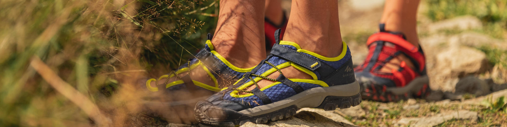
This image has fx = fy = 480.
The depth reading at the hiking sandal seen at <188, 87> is 59.1 cm.
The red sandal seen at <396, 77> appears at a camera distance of 76.5 cm.
